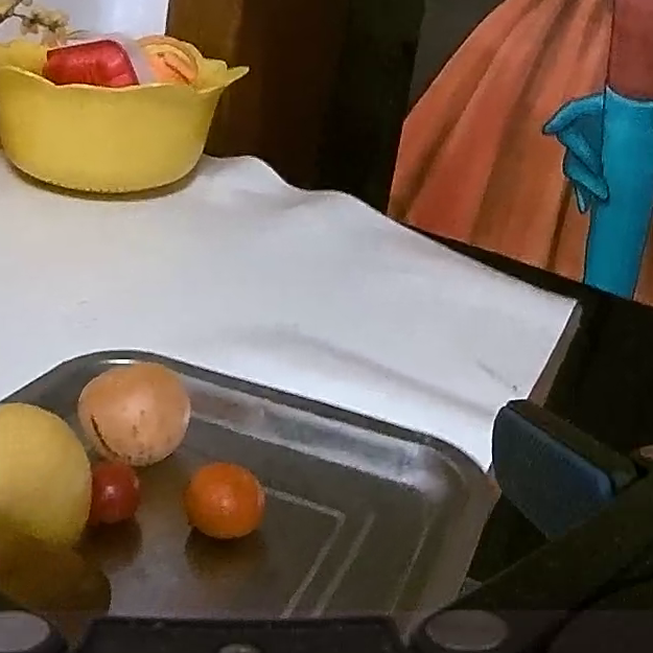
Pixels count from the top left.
The small orange at pixel (222,495) has a width of 2.9 cm.
The range from the camera to the metal tray at pixel (373,523) is 28.5 cm.
From where the picture was taken, the tan round fruit at pixel (135,411) is about 29.5 cm away.
